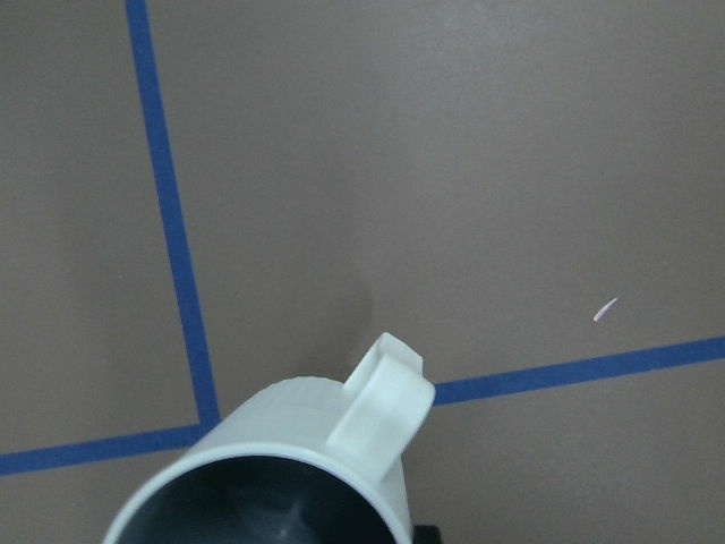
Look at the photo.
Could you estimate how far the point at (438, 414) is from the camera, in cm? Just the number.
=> 24.0
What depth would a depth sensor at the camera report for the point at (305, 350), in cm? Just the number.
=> 24.2
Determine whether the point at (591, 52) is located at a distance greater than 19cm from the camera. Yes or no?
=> Yes.
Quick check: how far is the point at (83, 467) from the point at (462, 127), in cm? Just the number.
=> 23.6
